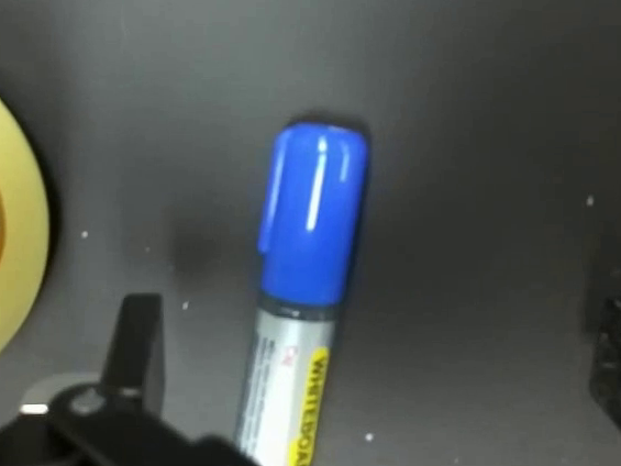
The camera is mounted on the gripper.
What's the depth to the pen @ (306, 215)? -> 17 cm
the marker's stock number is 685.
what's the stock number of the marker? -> the marker's stock number is 685.
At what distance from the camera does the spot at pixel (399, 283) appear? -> 18 cm
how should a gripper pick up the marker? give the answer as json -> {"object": "marker", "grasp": "close the jaws across the barrel, from both sides", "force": "gentle but firm", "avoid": "pulling on the cap, it could come off"}
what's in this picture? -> a whiteboard marker with a blue cap lies on a dark surface, with part of a round yellow object at the left edge and black gripper parts at the sides.
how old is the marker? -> can't tell from the photo
